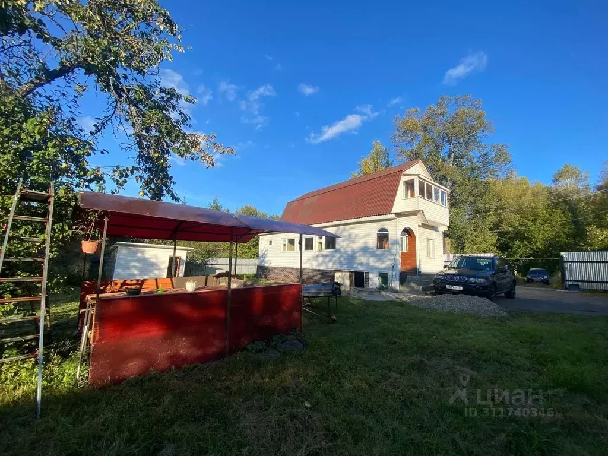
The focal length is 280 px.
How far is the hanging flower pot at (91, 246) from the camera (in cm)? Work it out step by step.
Endpoints: (81, 246), (100, 246)
Actual size ≈ 28.4 cm
Size in the image = 100 - 81 = 19 px
Distance from the camera = focal length * actual size / size in the image = 280 * 28.4 / 19 = 418.5 cm
